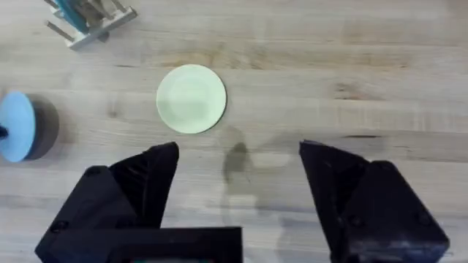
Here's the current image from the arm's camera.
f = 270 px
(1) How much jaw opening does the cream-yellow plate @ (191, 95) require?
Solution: Approx. 11.5 cm.
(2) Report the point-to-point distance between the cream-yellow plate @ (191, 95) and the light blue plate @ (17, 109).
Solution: Approx. 29.5 cm.
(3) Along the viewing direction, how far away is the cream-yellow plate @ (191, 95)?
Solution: Approx. 43.6 cm.
